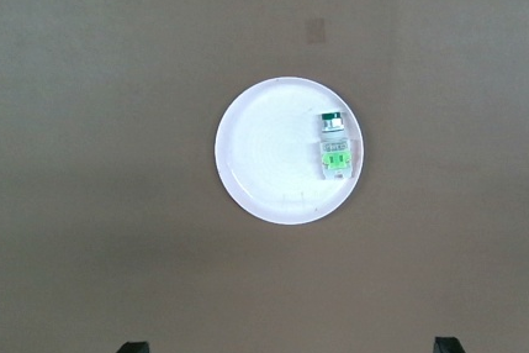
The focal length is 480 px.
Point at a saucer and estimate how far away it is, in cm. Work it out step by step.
Pixel: (266, 157)
Endpoints: (215, 150), (364, 150)
Span in pixels = 364 - 215 = 149 px
True span ≈ 18.6 cm
Distance = focal length · true span / span in pixels = 480 · 18.6 / 149 = 59.9 cm
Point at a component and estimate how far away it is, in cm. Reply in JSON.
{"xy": [332, 145], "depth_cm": 58.3}
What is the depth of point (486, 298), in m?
0.636
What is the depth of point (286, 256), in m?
0.628
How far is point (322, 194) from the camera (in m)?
0.617
